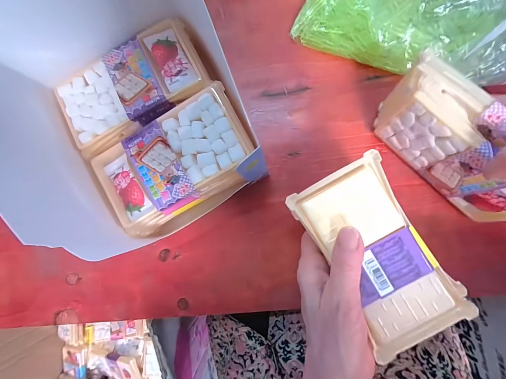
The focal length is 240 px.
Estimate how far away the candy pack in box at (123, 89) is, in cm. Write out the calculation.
Edges: (68, 128), (194, 47)
Physical size ≈ 13.5 cm
Apparent size = √((194 - 68)² + (128 - 47)²) = 150 px
Distance from the camera = focal length · physical size / apparent size = 240 · 13.5 / 150 = 21.6 cm
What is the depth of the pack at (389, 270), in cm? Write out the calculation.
Edges: (334, 171), (430, 337)
Physical size ≈ 14.9 cm
Apparent size = √((430 - 334)² + (337 - 171)²) = 192 px
Distance from the camera = focal length · physical size / apparent size = 240 · 14.9 / 192 = 18.6 cm
